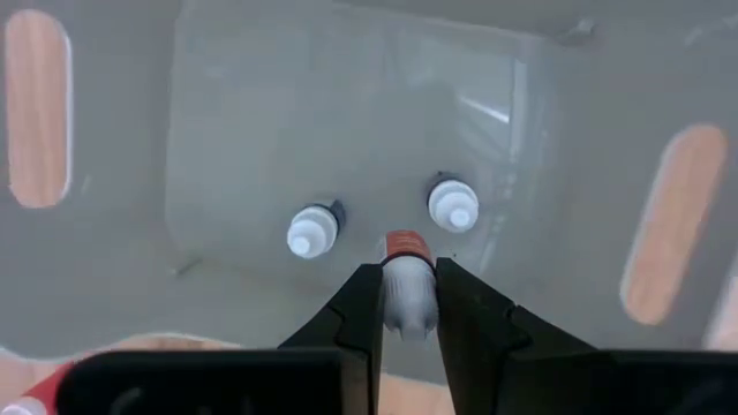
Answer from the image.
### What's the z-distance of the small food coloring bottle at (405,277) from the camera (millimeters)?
Maybe 96 millimeters.

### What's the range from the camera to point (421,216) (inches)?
That's 6.6 inches.

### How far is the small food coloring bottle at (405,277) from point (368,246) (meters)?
My estimate is 0.078 meters.

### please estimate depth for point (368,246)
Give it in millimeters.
About 173 millimeters from the camera.

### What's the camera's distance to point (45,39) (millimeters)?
167 millimeters or so.

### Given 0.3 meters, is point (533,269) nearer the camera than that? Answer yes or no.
Yes.

